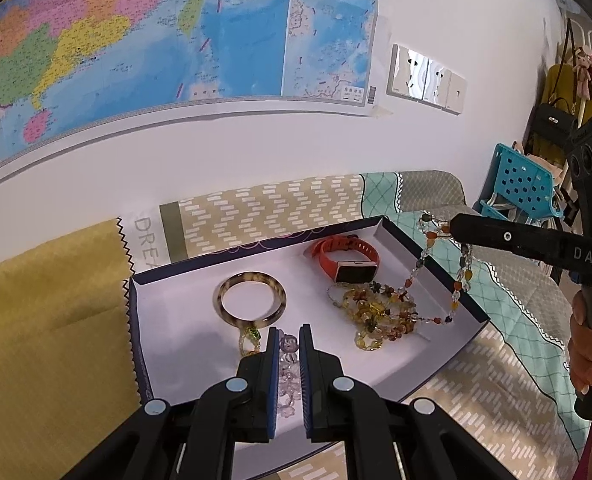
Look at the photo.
Q1. Point 451,123 or the navy-edged white tray at 184,316, which one's closer?
A1. the navy-edged white tray at 184,316

Q2. Can you see whether point 404,238 or point 495,394 is farther from the camera?
A2. point 404,238

Q3. Camera distance of point 99,320, in centimeters?
A3. about 19.0cm

